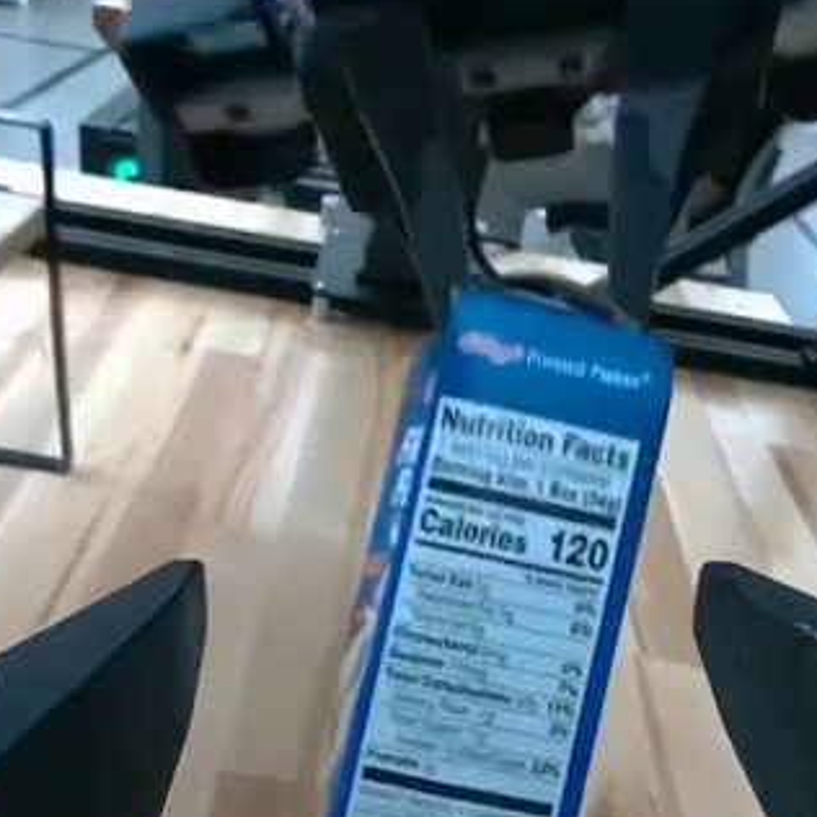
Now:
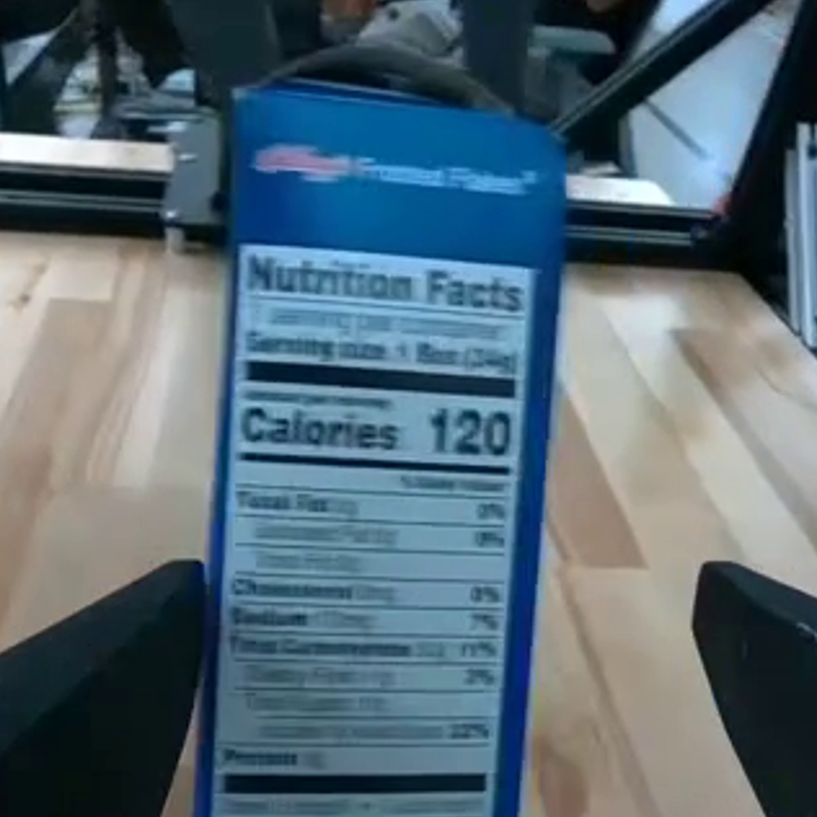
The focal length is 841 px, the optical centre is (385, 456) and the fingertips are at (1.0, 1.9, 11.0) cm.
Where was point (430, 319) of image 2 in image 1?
[562, 466]
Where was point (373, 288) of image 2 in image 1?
[526, 439]
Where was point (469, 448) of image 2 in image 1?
[575, 561]
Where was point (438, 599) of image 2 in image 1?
[537, 667]
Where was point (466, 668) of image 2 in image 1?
[550, 721]
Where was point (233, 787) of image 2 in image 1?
[369, 775]
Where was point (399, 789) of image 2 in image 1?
[486, 803]
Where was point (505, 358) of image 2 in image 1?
[611, 501]
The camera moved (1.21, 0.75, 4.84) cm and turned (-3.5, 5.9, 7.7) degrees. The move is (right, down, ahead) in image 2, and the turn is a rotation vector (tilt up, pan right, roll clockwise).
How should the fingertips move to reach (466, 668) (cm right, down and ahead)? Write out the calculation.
Same point in image 1: (550, 721)
Lens distortion: small
With the camera's turn undone = (550, 721) rotated by (3.5, -5.9, -7.7) degrees = (489, 644)
Shift in y = 644 - 668 = -24 px
Pixels from centre = 644 - 456 = 188 px
Depth = (focal length * move down - pixels from centre * move ahead) / shift = (841 * 0.75 - 188 * 4.84) / (-24) = (630.75 - 909.92) / (-24) = -279.17 / (-24) = 11.6 cm
Right of the camera = (x - centre x) * depth / focal length = (466 - 385) * 11.6 / 841 = 1.1 cm
Down from the camera = (y - centre y) * depth / focal length = (668 - 456) * 11.6 / 841 = 2.9 cm
From the fingertips = (right, down, depth) - fingertips = (1.1, 2.9, 11.6) - (1.0, 1.9, 11.0) = (0.1, 1.0, 0.6) cm
Between the fingers? maybe
